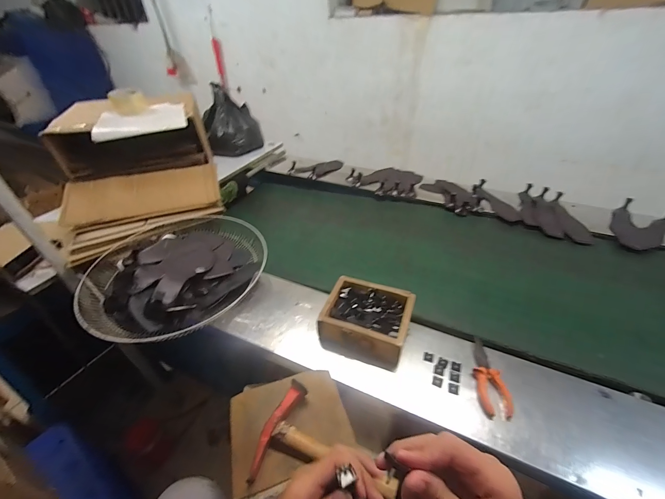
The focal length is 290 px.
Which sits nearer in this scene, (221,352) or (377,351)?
(377,351)

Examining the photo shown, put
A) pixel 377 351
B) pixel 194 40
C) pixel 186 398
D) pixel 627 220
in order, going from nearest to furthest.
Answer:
pixel 377 351 → pixel 627 220 → pixel 186 398 → pixel 194 40

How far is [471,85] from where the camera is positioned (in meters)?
1.606

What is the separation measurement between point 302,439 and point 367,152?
1835mm

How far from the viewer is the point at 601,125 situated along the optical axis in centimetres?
146.5

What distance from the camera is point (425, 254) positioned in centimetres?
95.4

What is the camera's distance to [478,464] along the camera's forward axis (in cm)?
22.0

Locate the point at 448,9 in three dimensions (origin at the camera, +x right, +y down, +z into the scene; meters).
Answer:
(0.601, -1.244, 1.495)

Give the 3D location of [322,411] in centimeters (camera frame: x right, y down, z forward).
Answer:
(-1.6, 27.1, 48.4)

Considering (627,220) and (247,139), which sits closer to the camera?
(627,220)

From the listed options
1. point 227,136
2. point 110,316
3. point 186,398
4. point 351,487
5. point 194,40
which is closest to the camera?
point 351,487

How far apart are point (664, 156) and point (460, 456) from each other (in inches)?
79.85

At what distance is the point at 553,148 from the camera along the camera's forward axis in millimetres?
1608

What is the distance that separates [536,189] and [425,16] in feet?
3.590

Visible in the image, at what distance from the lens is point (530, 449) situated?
0.472 m

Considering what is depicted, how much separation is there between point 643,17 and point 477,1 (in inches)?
26.38

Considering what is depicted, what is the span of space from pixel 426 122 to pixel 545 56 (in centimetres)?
61.0

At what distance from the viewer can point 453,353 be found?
0.605m

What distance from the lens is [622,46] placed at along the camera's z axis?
1.276m

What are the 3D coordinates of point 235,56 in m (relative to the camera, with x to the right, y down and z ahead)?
(-0.688, -1.366, 2.046)

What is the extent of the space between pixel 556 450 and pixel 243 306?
0.668 metres

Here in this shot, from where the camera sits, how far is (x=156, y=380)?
1.167m
